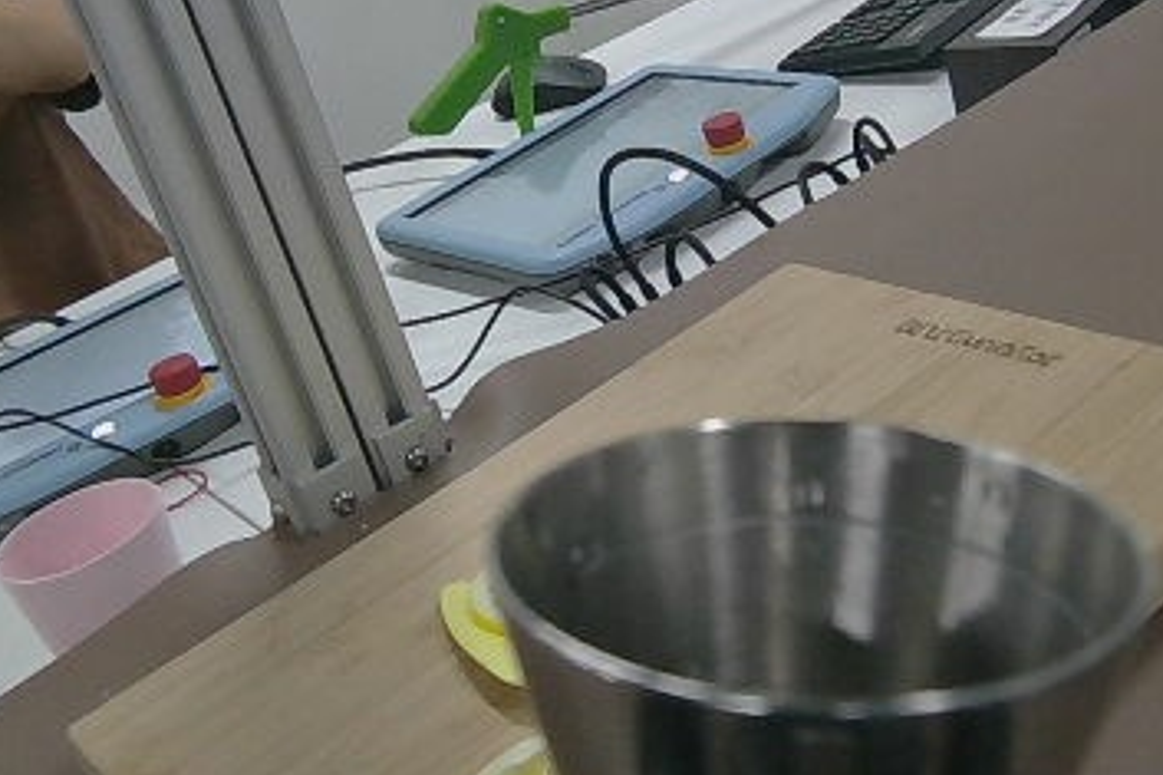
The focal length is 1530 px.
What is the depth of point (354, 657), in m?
0.445
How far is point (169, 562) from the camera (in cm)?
66.4
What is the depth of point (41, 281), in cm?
132.0
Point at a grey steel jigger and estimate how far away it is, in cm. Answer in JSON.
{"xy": [716, 582], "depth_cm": 21.7}
